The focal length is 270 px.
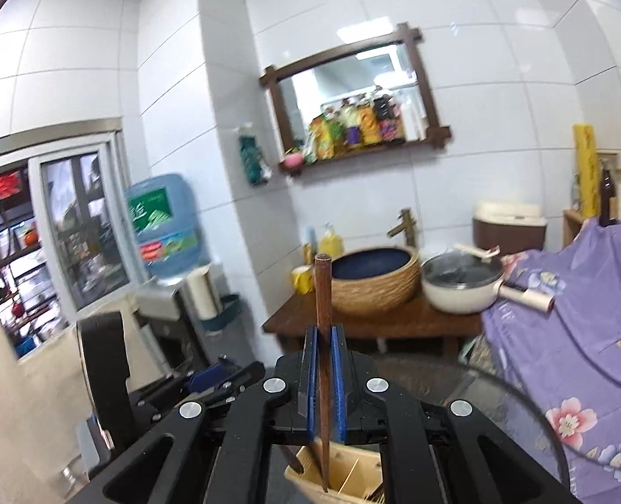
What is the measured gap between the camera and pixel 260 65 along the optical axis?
115.6 cm

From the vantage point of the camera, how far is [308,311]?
1.061 m

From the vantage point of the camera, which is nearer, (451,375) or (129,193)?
(451,375)

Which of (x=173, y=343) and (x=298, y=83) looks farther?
(x=298, y=83)

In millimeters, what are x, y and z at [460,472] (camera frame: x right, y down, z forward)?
(36, 54, 43)

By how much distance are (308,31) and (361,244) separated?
109.7 centimetres

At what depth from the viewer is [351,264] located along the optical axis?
3.720 feet

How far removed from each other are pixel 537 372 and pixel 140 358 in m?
1.470

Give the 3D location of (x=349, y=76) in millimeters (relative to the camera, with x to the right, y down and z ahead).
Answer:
(166, -781, 1024)

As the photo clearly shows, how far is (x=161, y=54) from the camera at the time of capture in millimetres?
906

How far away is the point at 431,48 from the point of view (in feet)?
2.716

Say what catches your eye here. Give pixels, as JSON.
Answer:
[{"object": "utensil holder", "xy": [358, 498]}, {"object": "brown wooden chopstick", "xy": [323, 295]}]

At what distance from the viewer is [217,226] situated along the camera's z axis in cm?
104.3

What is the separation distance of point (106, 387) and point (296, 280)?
1.134 meters

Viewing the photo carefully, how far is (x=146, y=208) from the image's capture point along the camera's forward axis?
86.0cm

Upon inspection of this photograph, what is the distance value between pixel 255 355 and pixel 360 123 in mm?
1130

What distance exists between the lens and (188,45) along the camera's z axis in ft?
2.739

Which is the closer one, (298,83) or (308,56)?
(308,56)
